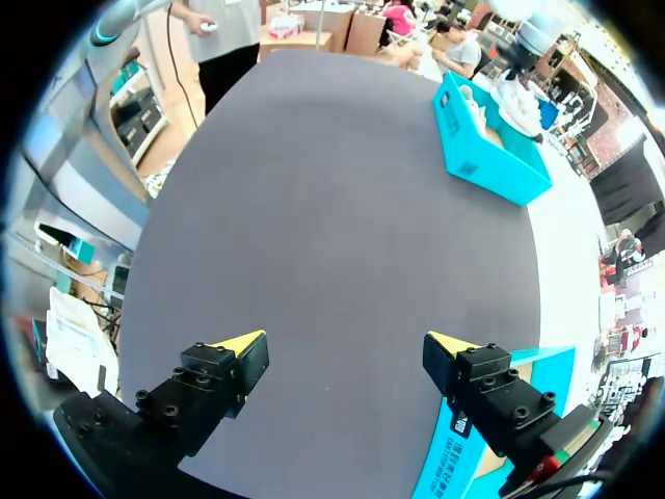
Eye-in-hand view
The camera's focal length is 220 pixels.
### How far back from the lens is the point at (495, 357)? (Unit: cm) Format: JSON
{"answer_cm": 6.6}

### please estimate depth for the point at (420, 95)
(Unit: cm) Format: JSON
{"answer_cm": 57.7}

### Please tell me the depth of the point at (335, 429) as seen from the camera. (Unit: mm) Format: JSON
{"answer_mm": 272}

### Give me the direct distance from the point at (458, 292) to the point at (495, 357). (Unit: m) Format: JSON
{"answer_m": 0.349}

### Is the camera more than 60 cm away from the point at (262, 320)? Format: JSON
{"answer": false}

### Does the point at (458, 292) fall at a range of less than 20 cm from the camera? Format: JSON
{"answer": false}

